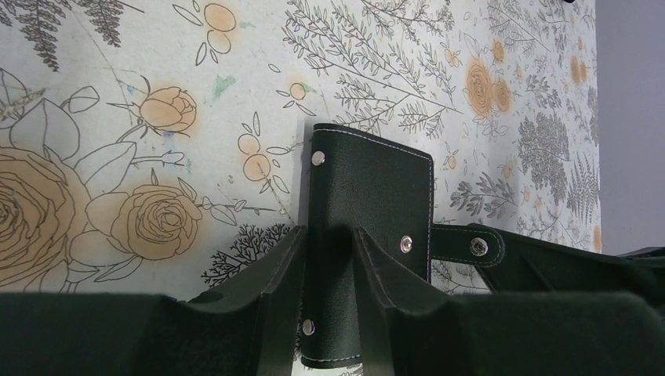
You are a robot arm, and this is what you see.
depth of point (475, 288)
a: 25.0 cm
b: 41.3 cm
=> a
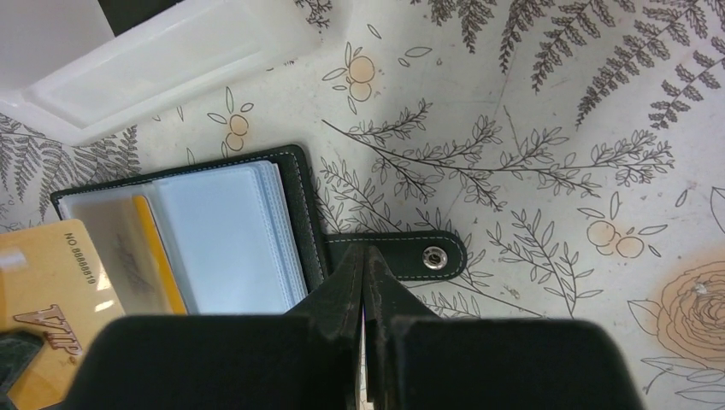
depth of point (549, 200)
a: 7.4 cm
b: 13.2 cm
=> b
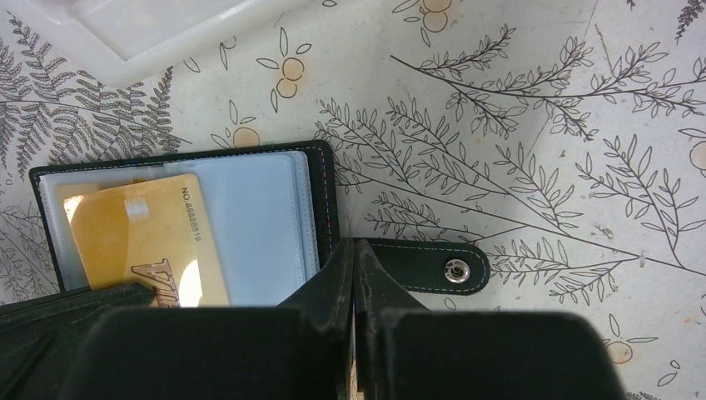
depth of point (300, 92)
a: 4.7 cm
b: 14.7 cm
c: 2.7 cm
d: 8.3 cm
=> b
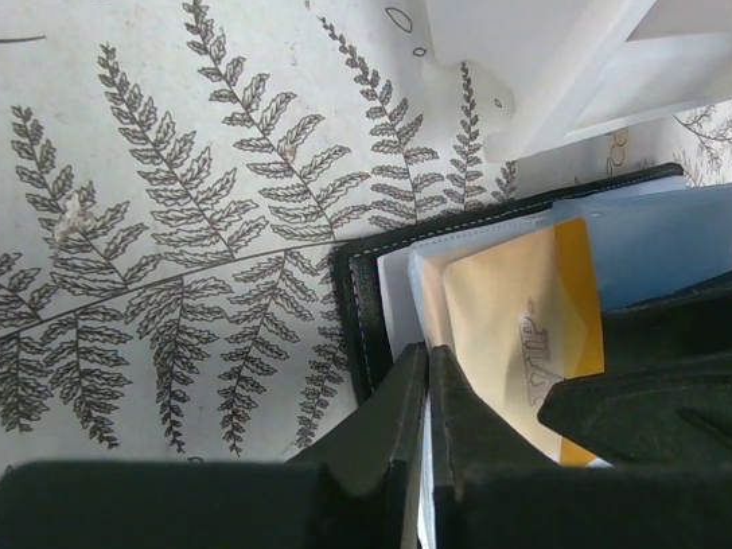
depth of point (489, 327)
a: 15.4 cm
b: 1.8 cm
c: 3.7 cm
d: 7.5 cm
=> a
